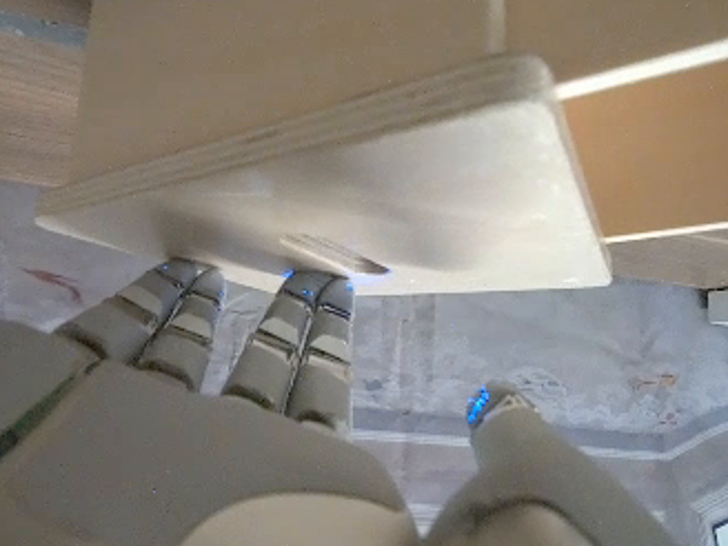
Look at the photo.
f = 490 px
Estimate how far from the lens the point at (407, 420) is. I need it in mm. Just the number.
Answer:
542
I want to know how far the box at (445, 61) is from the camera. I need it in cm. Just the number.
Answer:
7
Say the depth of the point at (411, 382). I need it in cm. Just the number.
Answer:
56
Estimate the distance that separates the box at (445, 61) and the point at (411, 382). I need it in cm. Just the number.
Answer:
51
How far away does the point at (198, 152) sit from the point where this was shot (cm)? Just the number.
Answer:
9
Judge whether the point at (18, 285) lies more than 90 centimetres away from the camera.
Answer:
nope
